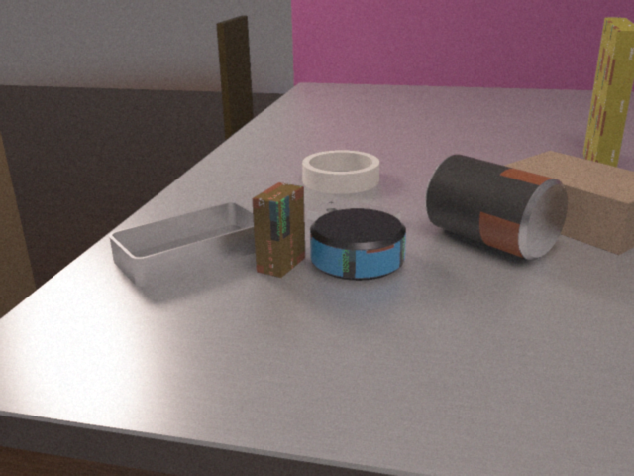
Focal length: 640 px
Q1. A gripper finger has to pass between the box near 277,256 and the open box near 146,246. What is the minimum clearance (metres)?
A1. about 0.018 m

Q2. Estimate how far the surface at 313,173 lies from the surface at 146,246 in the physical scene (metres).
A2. about 0.222 m

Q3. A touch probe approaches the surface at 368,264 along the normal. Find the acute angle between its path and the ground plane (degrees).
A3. about 0 deg

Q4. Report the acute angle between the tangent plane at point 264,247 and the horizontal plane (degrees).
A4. about 90 deg

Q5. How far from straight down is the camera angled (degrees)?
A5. about 66 deg

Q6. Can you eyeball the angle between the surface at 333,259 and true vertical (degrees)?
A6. about 0 deg

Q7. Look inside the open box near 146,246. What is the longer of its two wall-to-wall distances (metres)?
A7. about 0.126 m

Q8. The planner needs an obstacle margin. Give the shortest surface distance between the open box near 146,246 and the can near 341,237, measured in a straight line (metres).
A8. about 0.046 m

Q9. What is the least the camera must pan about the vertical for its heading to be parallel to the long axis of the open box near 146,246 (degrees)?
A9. about 55 deg

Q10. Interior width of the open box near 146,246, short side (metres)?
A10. about 0.065 m

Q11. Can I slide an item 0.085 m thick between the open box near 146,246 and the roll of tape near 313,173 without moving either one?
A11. yep

